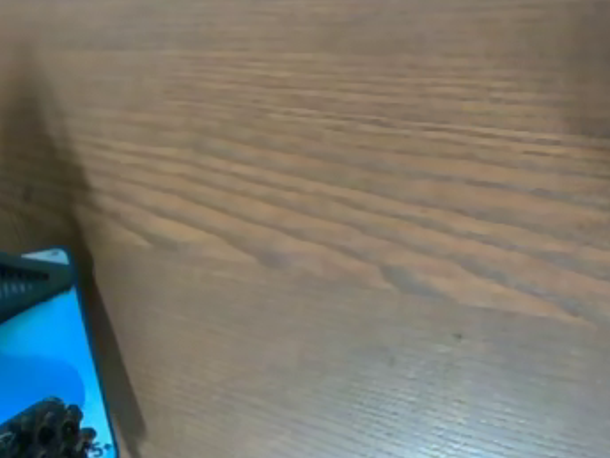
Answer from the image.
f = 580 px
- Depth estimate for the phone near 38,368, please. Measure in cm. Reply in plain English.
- The phone near 38,368 has a depth from the camera of 35.1 cm.
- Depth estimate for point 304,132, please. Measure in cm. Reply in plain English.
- Point 304,132 has a depth from the camera of 35.0 cm.
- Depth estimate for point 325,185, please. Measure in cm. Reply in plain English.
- Point 325,185 has a depth from the camera of 33.7 cm.
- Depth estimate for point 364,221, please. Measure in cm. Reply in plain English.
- Point 364,221 has a depth from the camera of 32.1 cm.
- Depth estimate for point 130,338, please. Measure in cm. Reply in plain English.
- Point 130,338 has a depth from the camera of 39.0 cm.
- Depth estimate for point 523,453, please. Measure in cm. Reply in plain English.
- Point 523,453 has a depth from the camera of 26.2 cm.
